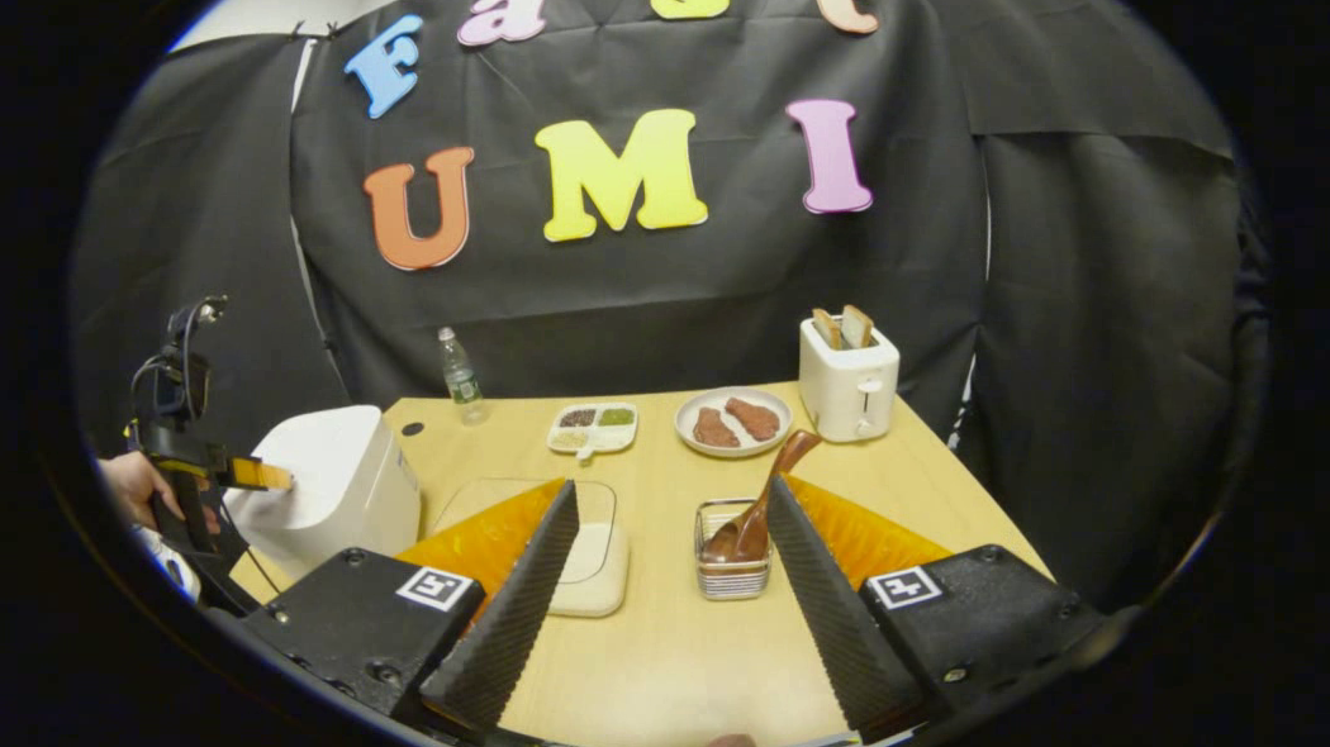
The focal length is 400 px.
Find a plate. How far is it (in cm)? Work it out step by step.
Position in the image: (708, 399)
Opposite edges: (675, 422), (791, 422)
Size in the image = 791 - 675 = 116 px
True size ≈ 20.2 cm
Depth = focal length · true size / size in the image = 400 · 20.2 / 116 = 69.7 cm
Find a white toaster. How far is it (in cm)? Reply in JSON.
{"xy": [849, 377], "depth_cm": 54.6}
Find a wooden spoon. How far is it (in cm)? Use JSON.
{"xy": [736, 545], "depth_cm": 33.1}
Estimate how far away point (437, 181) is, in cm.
76.5
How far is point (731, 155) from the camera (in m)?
0.814
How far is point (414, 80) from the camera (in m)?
0.665
